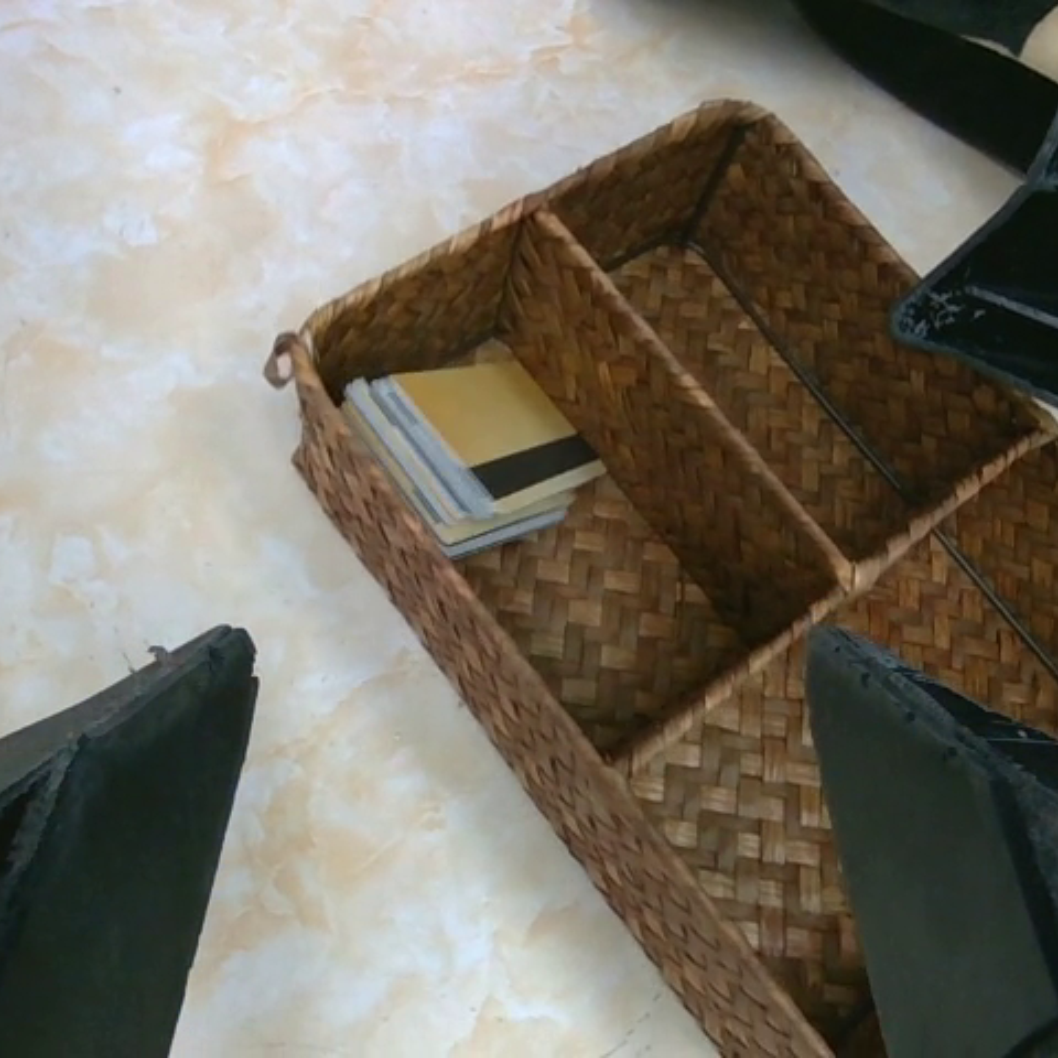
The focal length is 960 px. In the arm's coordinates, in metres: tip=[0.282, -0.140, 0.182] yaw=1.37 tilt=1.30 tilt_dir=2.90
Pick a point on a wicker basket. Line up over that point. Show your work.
Wicker basket: pixel (838, 486)
Where the gripper would land: (436, 805)
Offset right in the image ~ 0.149 m
Offset up in the image ~ 0.122 m
Image right, in the arm's axes = (cos(yaw), sin(yaw)) = (cos(1.37), sin(1.37)) = (0.199, 0.980)
Image up, in the arm's axes = (-sin(yaw), cos(yaw)) = (-0.980, 0.199)
Move = offset right * image right + offset up * image up = 0.149 * (0.199, 0.980) + 0.122 * (-0.980, 0.199) = (-0.090, 0.170) m
Goal = tip + move = (0.282, -0.140) + (-0.090, 0.170) = (0.192, 0.030) m
Distance to move = sqrt((-0.090)**2 + 0.170**2) = 0.192 m
Lined up before moving (within 0.02 m)? 0.192 >= 0.02, so no
